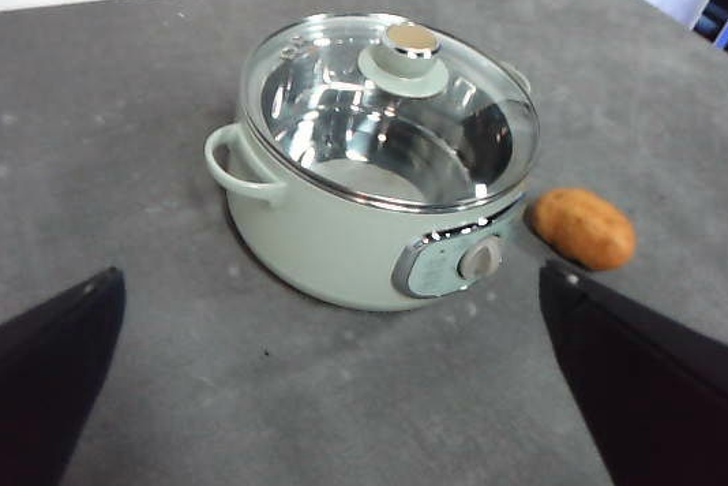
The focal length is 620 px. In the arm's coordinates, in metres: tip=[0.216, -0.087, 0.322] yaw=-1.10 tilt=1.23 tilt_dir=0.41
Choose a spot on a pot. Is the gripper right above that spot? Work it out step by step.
Pot: pixel (351, 228)
Going straight down, the gripper lands: below the picture
Error right in the picture ≈ 0.042 m
Error up in the picture ≈ 0.203 m
Picture right, in the arm's axes = (cos(yaw), sin(yaw)) = (cos(-1.10), sin(-1.10)) = (0.454, -0.891)
Picture up, in the arm's axes = (-sin(yaw), cos(yaw)) = (0.891, 0.454)
Move = error right × picture right + error up × picture up = 0.042 × (0.454, -0.891) + 0.203 × (0.891, 0.454) = (0.200, 0.055) m
New position = tip + move = (0.216, -0.087) + (0.200, 0.055) = (0.416, -0.032) m
Distance to move = √(0.200² + 0.055²) = 0.207 m
Lined up (within 0.02 m)? 0.207 ≥ 0.02, so no
